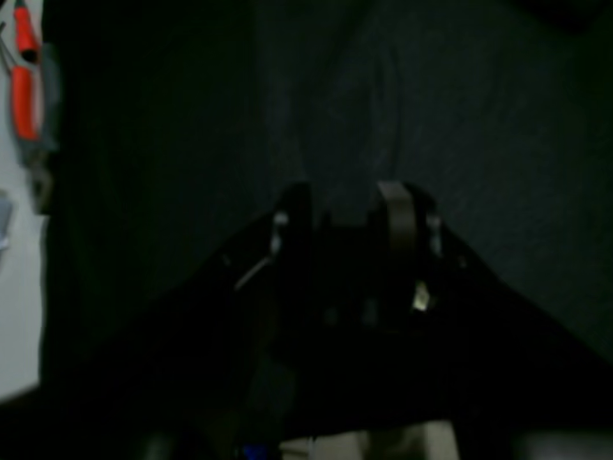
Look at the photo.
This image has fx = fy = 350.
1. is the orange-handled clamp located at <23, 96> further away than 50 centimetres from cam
No.
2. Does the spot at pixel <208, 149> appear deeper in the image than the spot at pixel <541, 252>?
Yes.
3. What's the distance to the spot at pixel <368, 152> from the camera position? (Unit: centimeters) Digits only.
19.6
